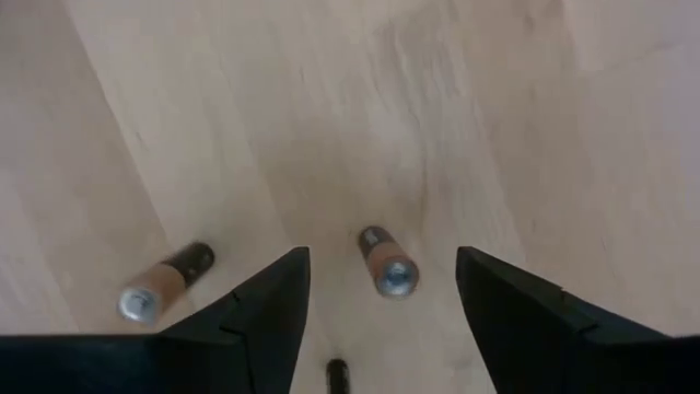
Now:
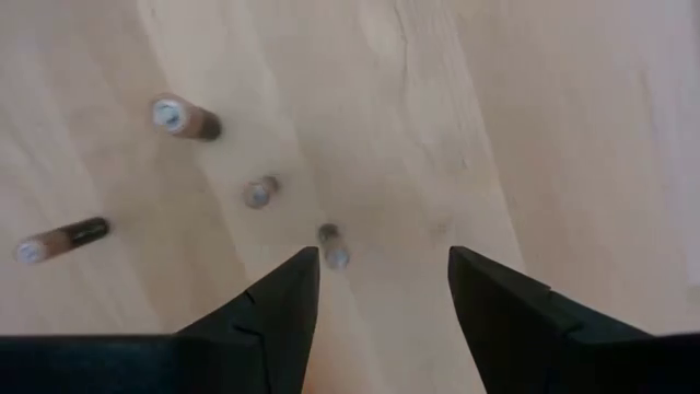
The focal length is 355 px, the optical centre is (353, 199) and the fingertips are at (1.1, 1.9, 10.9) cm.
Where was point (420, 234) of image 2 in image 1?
[445, 372]
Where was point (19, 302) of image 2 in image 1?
out of view
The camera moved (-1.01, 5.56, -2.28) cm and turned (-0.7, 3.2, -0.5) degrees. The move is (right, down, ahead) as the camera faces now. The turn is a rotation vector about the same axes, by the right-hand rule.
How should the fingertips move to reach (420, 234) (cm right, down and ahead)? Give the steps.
In image 1: (445, 372)
Lens distortion: small
Without the rotation = (445, 372) rotated by (0.7, -3.2, 0.5) degrees = (422, 365)
Parallax in y = 365 - 234 = 131 px
Pixels from centre = 365 - 199 = 166 px
Depth = (focal length * move down - pixels from centre * move ahead) / parallax = (355 * 5.56 - 166 * (-2.28)) / 131 = (1973.8 - (-378.48)) / 131 = 2352.28 / 131 = 18.0 cm
Right of the camera = (x - centre x) * depth / focal length = (420 - 353) * 18.0 / 355 = 3.4 cm
Down from the camera = (y - centre y) * depth / focal length = (234 - 199) * 18.0 / 355 = 1.8 cm
Offset = (right, down, depth) - fingertips = (3.4, 1.8, 18.0) - (1.1, 1.9, 10.9) = (2.3, -0.1, 7.1) cm
Between the fingers? no
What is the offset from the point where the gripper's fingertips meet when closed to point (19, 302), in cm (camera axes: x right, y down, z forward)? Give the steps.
In image 1: out of view, so can't triangulate
Estimated depth ~ 15.7 cm
Right of the camera ~ -15.0 cm
Down from the camera ~ 4.6 cm
Offset = (right, down, depth) - fingertips = (-15.0, 4.6, 15.7) - (1.1, 1.9, 10.9) = (-16.1, 2.7, 4.8) cm
Between the fingers? no
